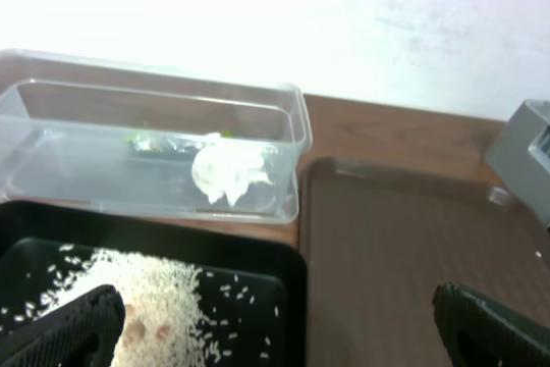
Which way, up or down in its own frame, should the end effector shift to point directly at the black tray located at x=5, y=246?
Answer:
In the tool frame, the vertical direction toward the black tray located at x=5, y=246 is down.
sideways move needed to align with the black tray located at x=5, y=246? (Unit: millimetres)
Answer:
236 mm left to line up with the black tray located at x=5, y=246.
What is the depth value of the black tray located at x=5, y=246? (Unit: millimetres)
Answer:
Maybe 286 mm.
